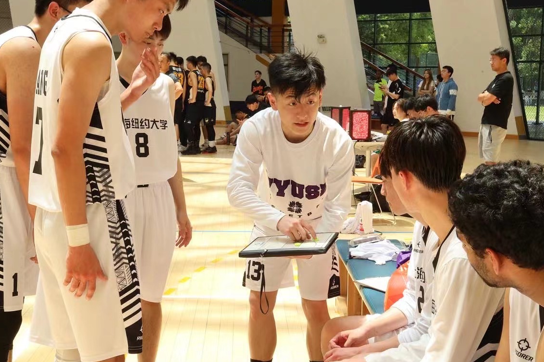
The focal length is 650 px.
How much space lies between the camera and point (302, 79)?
8.90ft

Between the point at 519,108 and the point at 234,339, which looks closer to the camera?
the point at 234,339

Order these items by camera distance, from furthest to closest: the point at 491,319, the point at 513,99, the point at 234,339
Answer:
the point at 513,99 → the point at 234,339 → the point at 491,319

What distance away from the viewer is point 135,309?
1.81 meters

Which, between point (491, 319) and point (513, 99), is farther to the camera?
point (513, 99)

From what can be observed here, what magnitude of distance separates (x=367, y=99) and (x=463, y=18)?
11.2 ft

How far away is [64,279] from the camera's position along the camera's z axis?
1769 mm

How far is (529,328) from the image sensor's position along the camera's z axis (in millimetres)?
1456

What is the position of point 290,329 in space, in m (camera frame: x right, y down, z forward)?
(0.11, 0.89, 3.84)

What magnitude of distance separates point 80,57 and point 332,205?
1470mm

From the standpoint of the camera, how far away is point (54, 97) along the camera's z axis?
5.72 ft

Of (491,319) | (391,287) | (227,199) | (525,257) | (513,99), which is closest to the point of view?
(525,257)

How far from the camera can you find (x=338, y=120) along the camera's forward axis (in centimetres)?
800

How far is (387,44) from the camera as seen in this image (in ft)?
76.1

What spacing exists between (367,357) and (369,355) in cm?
2

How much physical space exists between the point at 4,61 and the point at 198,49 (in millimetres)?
16669

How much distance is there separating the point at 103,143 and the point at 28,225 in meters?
0.71

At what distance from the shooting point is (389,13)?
22.2 m

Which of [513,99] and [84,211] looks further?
[513,99]

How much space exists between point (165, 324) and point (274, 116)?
5.27 feet

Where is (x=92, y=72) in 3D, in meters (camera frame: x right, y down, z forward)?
(-0.47, -0.29, 1.71)

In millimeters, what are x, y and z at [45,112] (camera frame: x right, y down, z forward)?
(-621, -189, 1783)

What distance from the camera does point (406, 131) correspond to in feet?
6.19
